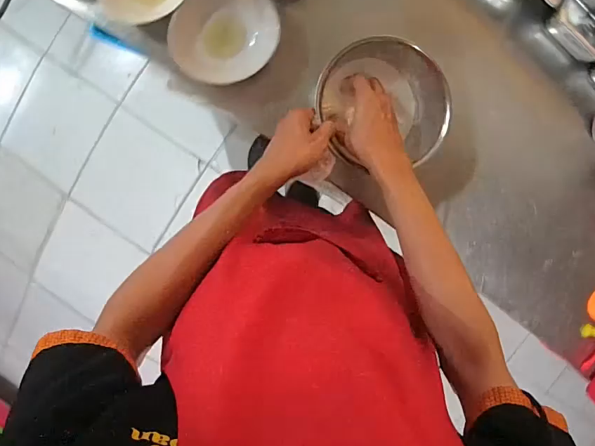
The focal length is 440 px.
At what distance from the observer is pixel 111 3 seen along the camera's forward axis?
0.599 meters

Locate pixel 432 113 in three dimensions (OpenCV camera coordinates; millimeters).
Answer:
(210, -174, 645)

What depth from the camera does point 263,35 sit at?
0.599 metres

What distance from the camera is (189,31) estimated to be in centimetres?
62.0

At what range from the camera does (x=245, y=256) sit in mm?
471

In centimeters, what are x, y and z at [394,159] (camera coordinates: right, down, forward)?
(11.8, -7.8, 52.0)

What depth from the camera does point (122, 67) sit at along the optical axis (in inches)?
54.38

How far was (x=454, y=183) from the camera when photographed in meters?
0.729

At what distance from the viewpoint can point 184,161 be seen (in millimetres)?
1472

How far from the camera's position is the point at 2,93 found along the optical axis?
1.367 meters

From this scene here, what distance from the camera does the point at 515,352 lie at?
1.916 meters

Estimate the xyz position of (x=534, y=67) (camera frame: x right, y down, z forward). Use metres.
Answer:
(0.450, -0.303, 0.703)

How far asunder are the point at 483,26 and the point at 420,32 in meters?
0.128
